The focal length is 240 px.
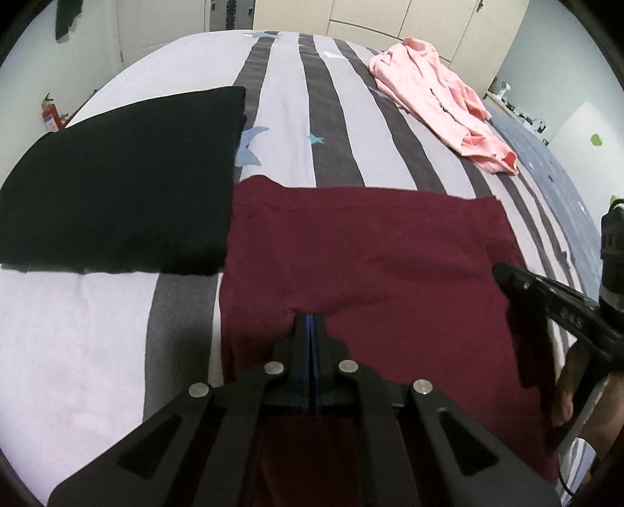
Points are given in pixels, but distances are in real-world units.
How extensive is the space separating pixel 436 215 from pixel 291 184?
11.7 cm

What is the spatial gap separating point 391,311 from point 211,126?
17.8 centimetres

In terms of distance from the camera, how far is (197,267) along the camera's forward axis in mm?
127

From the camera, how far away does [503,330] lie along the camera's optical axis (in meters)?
0.132

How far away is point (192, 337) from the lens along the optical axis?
11.4cm

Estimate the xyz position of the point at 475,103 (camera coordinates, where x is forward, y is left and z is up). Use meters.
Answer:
(0.358, -0.392, 0.346)

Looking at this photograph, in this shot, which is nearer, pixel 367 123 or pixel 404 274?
pixel 404 274

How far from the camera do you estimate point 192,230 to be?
0.124 meters

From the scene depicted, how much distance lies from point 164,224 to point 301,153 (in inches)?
5.06

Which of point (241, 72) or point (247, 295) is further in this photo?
point (241, 72)

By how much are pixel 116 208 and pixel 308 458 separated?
180 mm

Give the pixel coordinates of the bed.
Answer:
(78, 332)

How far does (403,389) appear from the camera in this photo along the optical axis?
0.065 meters

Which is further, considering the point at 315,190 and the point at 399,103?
the point at 399,103

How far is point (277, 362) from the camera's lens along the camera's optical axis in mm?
77

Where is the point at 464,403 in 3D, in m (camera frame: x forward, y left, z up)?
(0.102, -0.100, -0.092)

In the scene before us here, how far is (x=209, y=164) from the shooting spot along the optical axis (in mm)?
140

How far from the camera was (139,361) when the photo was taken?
0.327 feet
